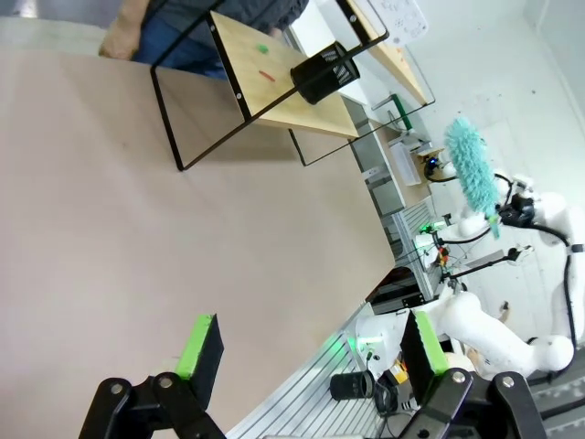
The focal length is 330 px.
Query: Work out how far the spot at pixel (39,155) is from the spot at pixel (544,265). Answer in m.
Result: Approximately 4.455m
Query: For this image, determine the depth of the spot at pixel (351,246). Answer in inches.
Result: Approximately 36.9in
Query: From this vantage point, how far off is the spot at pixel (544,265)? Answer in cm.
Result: Approximately 325.1cm
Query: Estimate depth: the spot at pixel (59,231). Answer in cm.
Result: Approximately 31.6cm
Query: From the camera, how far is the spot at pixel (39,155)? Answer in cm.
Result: Approximately 31.2cm
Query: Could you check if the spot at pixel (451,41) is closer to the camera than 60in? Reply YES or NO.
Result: NO
